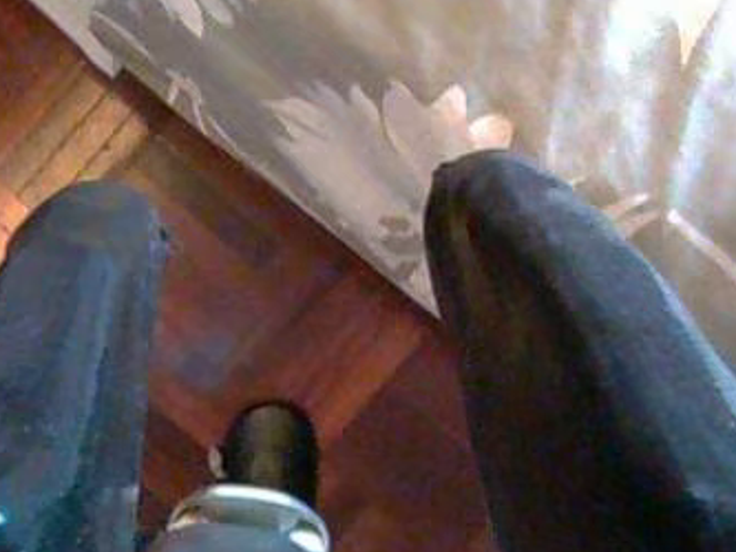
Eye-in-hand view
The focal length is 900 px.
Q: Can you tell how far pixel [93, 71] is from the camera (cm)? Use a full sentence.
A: From the lens, pixel [93, 71] is about 65 centimeters away.
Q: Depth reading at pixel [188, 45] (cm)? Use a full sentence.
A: Pixel [188, 45] lies at roughly 36 centimeters from the camera.
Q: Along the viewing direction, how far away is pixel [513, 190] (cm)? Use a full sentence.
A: Pixel [513, 190] lies at roughly 8 centimeters from the camera.
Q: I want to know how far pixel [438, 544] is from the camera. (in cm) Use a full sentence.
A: Pixel [438, 544] is at a depth of 68 centimeters.
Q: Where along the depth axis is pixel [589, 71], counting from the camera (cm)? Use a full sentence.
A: Relative to the camera, pixel [589, 71] sits at a depth of 26 centimeters.
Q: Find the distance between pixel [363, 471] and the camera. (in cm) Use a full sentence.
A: The range from the camera to pixel [363, 471] is 67 centimeters.
